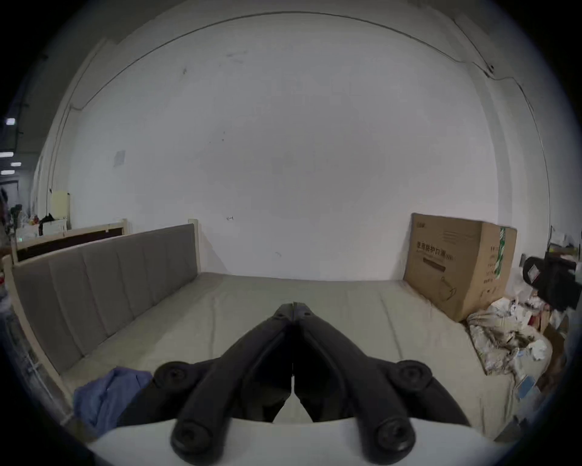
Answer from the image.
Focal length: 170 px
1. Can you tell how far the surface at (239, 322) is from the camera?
0.624 metres.
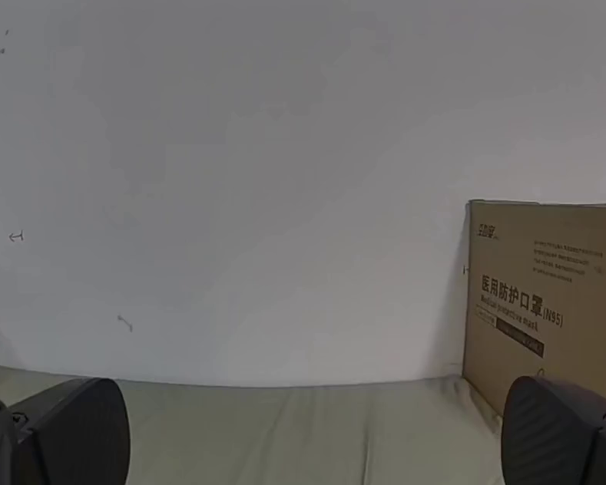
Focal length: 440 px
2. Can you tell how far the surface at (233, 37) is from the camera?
1.046 metres.
